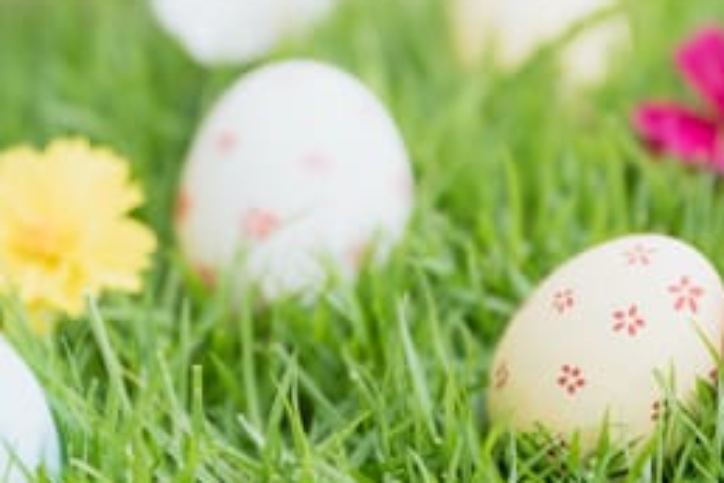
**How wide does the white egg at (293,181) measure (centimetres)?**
I'd put it at 4.1 cm.

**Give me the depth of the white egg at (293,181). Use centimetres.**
Roughly 51.2 cm from the viewpoint.

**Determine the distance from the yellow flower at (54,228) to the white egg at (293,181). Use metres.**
Close to 0.046 m.

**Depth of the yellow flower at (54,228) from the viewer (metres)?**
0.512 m.

